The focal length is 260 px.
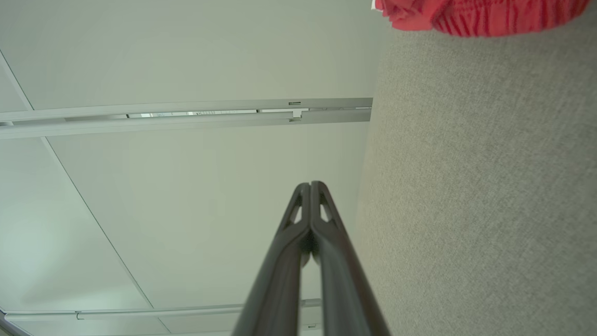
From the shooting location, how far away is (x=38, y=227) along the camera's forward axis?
887mm

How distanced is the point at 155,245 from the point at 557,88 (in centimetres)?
115.4

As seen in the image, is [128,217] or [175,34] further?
[128,217]

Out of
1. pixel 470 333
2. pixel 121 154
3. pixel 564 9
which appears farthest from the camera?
pixel 121 154

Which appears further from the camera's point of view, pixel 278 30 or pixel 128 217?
pixel 128 217

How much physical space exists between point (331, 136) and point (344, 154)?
0.268 feet

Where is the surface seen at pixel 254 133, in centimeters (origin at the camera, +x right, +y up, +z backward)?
(-13.1, 10.4, -77.6)

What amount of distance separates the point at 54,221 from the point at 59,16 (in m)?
0.68

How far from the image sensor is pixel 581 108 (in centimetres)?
10.9

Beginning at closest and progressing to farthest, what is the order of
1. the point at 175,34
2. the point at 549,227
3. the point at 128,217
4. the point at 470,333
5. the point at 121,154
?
the point at 549,227 → the point at 470,333 → the point at 175,34 → the point at 121,154 → the point at 128,217

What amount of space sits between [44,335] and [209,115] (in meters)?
1.64

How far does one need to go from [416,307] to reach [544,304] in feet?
0.51

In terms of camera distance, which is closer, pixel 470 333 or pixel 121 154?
pixel 470 333

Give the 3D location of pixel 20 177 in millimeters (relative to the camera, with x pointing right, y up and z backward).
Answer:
(-866, -28, -777)

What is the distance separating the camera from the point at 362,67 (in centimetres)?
70.2

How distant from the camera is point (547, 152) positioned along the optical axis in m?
0.13

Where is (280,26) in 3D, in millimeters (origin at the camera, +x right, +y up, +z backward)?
(-43, 348, -633)

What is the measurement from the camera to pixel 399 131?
29.4 centimetres

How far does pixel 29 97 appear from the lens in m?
0.66

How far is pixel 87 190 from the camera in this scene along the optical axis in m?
0.83

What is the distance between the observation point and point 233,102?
0.71 metres

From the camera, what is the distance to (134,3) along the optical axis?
0.58m

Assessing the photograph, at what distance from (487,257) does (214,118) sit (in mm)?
693
